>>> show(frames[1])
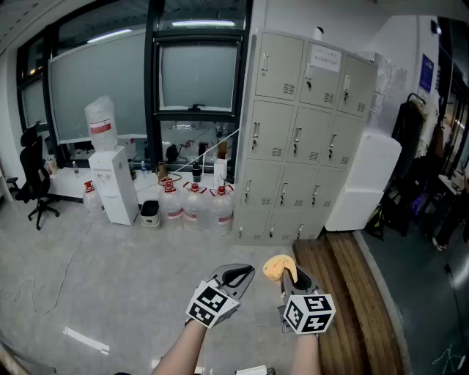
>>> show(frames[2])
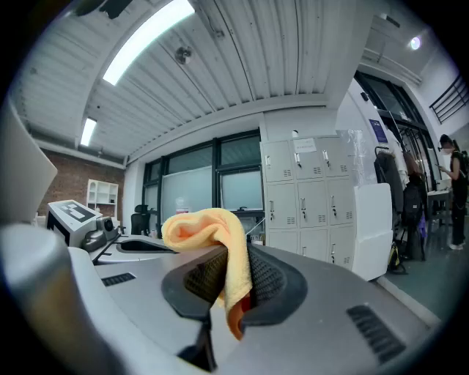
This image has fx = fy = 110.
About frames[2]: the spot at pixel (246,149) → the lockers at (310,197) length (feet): 5.2
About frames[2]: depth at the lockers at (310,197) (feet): 3.0
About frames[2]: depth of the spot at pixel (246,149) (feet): 7.1
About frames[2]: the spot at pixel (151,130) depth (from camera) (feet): 7.0
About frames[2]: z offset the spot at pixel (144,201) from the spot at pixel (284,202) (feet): 6.4
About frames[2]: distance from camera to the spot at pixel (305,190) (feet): 3.1
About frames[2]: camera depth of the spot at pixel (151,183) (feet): 9.4
